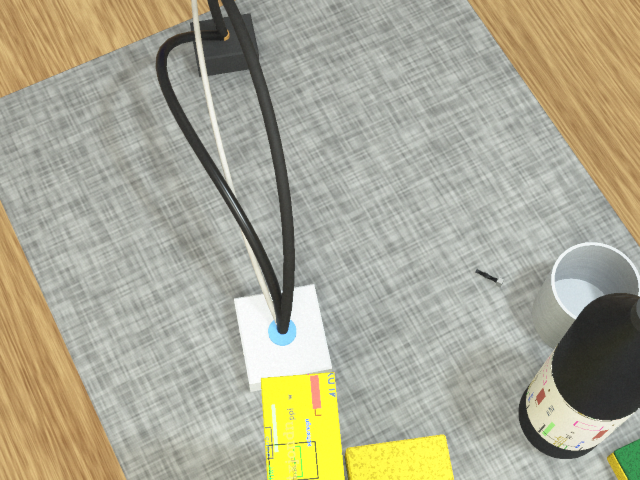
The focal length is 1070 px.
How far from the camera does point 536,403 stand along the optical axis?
1002mm

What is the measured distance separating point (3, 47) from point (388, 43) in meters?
1.22

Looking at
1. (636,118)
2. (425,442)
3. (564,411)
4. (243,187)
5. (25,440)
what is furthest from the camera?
(636,118)

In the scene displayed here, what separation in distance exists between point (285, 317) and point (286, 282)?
0.05 meters

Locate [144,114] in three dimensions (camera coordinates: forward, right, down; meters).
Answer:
(1.211, -0.199, -0.142)

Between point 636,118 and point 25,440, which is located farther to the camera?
point 636,118

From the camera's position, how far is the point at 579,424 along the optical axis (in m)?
0.95

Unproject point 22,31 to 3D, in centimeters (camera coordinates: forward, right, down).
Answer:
(223.4, -62.1, -43.5)

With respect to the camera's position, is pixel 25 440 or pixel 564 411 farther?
pixel 25 440

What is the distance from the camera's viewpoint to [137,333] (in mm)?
1106

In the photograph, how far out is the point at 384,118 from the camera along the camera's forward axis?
47.85 inches

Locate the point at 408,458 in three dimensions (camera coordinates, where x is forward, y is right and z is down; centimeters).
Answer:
(102.9, 8.5, 21.0)

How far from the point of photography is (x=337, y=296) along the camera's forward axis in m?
1.13

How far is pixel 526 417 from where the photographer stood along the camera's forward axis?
104.7 centimetres

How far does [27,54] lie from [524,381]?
4.854ft

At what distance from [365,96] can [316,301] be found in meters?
0.27

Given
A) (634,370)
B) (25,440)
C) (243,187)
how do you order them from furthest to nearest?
(25,440), (243,187), (634,370)

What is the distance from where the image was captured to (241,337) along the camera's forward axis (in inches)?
42.32

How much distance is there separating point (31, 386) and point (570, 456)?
1165 millimetres

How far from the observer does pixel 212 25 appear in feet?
3.99

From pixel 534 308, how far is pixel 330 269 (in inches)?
8.55

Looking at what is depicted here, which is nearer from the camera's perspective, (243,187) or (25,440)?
(243,187)

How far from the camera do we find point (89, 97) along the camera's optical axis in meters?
1.22
